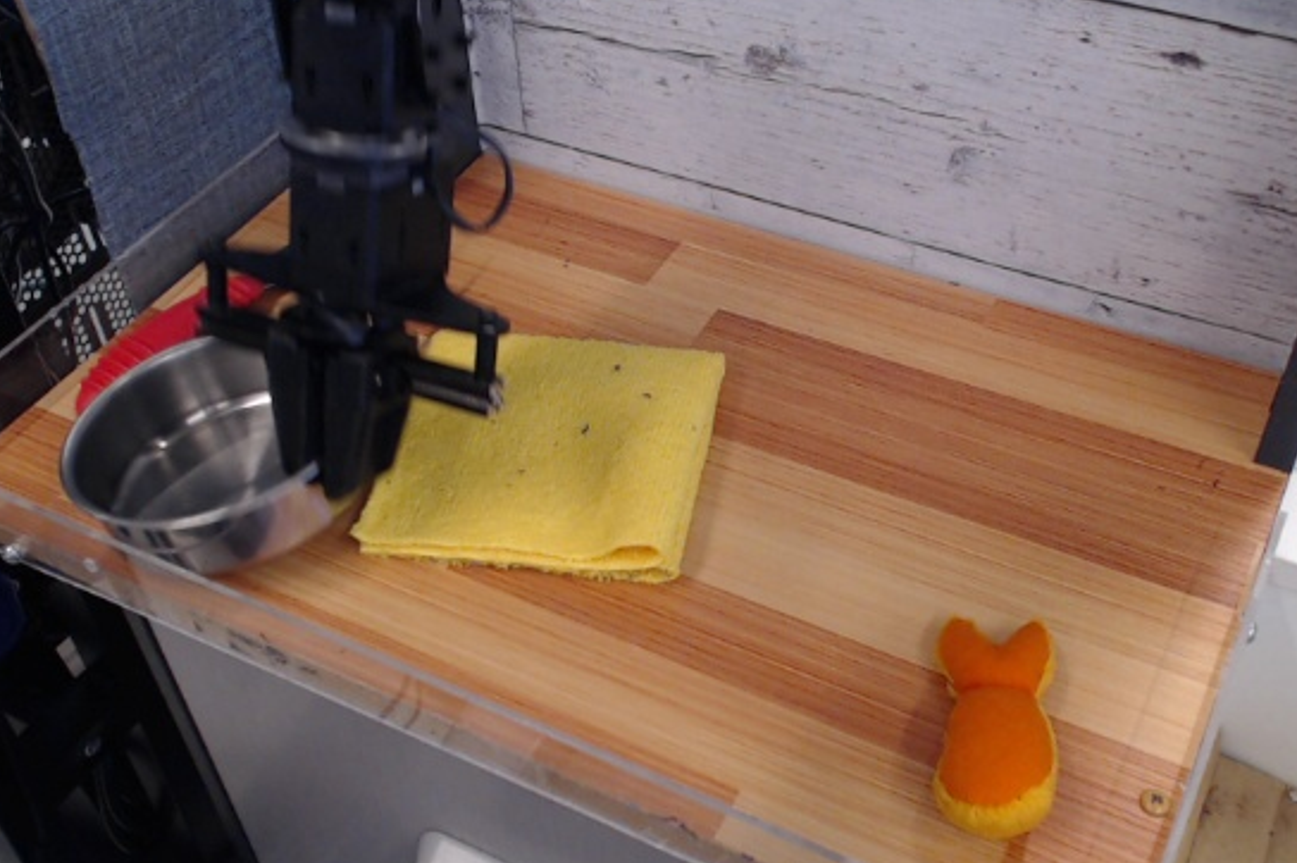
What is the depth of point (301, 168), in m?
0.40
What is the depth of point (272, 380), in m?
0.43
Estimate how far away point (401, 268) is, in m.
0.42
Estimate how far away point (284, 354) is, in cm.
42.2
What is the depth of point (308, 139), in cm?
38.9
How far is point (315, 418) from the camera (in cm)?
43.7
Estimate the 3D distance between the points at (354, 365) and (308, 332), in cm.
2.4
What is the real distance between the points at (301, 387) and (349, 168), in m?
0.07
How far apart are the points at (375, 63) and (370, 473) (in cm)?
12.0
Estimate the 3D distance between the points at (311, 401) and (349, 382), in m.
0.02
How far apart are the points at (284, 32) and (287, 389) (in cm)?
10.2
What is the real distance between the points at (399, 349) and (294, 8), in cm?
9.7
